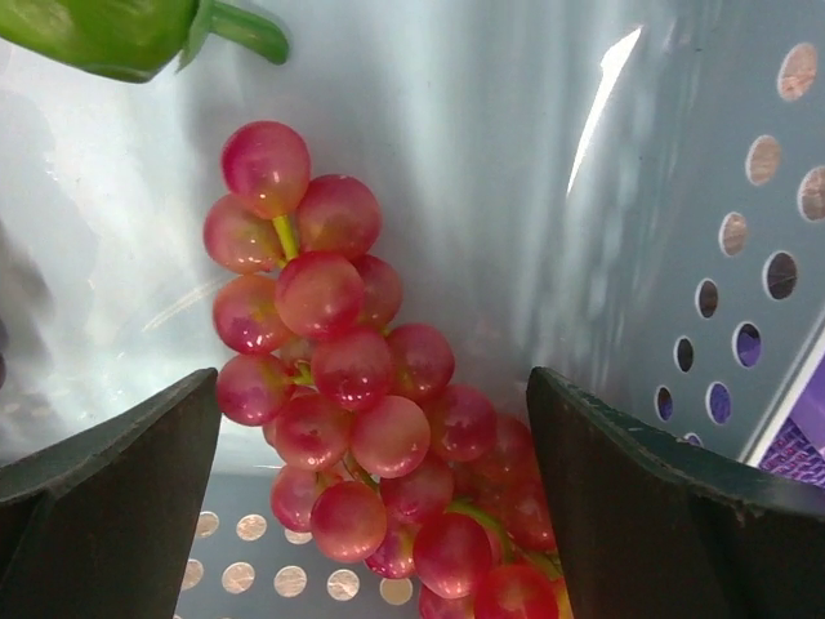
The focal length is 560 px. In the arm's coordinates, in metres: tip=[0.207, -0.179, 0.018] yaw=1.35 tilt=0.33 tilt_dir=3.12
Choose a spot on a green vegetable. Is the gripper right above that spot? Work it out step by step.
Green vegetable: pixel (112, 38)
Spot straight below the gripper: (374, 380)
Gap right in the image ~ -0.040 m
Gap up in the image ~ 0.085 m
Image right, in the arm's axes = (cos(yaw), sin(yaw)) = (cos(1.35), sin(1.35)) = (0.219, 0.976)
Image up, in the arm's axes = (-sin(yaw), cos(yaw)) = (-0.976, 0.219)
Move = gap right * image right + gap up * image up = -0.040 * (0.219, 0.976) + 0.085 * (-0.976, 0.219) = (-0.092, -0.020) m
Goal = tip + move = (0.207, -0.179) + (-0.092, -0.020) = (0.115, -0.199) m
Distance to move = sqrt((-0.092)**2 + (-0.020)**2) = 0.094 m
Lined up (within 0.02 m)? 0.094 >= 0.02, so no
